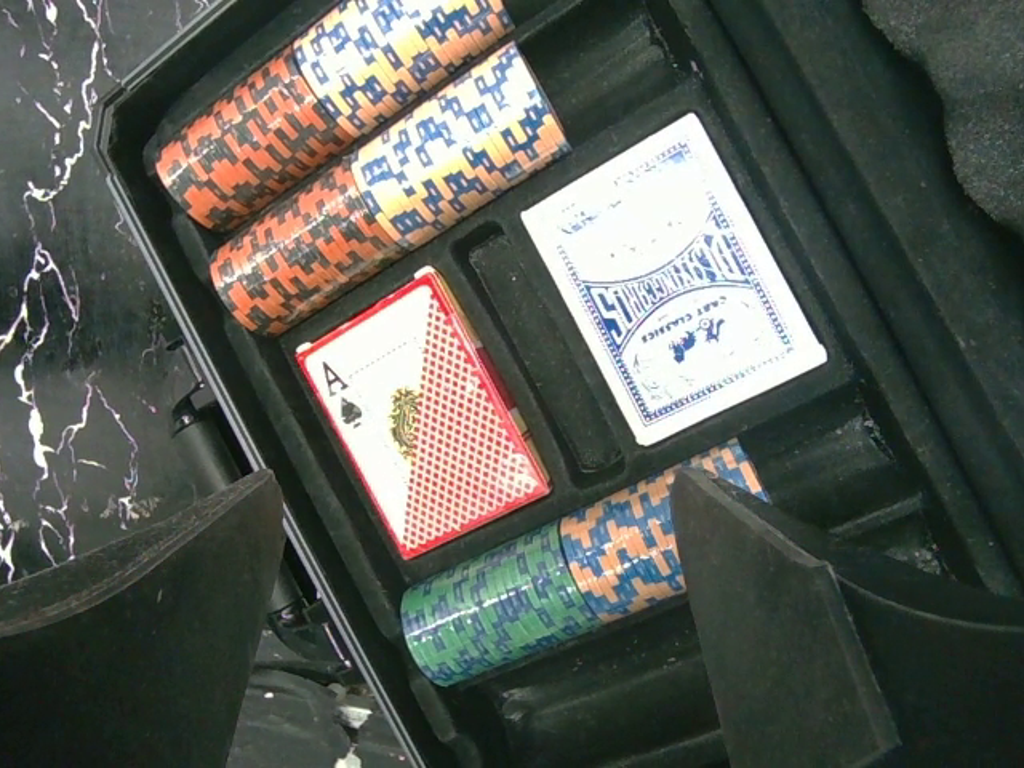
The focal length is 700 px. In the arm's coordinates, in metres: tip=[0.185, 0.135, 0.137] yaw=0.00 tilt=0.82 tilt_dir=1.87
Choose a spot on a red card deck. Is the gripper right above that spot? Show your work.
Red card deck: pixel (428, 423)
Going straight down, the gripper lands at: (574, 411)
Error right in the image ≈ -0.051 m
Error up in the image ≈ -0.003 m
Image right, in the arm's axes = (cos(yaw), sin(yaw)) = (cos(0.00), sin(0.00)) = (1.000, 0.000)
Image up, in the arm's axes = (-sin(yaw), cos(yaw)) = (0.000, 1.000)
Move = error right · image right + error up · image up = -0.051 · (1.000, 0.000) + (-0.003) · (0.000, 1.000) = (-0.051, -0.003) m
Target = tip + move = (0.185, 0.135) + (-0.051, -0.003) = (0.134, 0.132) m
Length of the move = √((-0.051)² + (-0.003)²) = 0.051 m
Lined up (within 0.02 m)? 0.051 ≥ 0.02, so no
